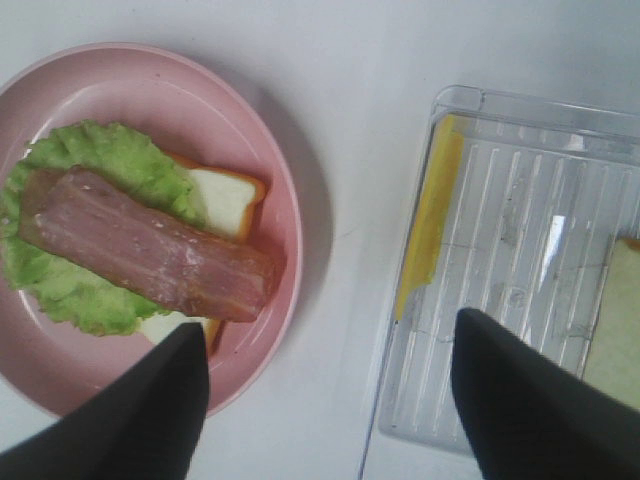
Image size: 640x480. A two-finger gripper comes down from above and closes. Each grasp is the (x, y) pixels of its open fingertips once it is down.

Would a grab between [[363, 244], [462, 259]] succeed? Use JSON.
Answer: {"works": true}

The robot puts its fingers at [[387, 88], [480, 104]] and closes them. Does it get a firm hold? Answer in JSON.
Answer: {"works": false, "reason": "off_balance"}

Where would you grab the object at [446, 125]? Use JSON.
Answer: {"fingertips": [[359, 235], [466, 265]]}

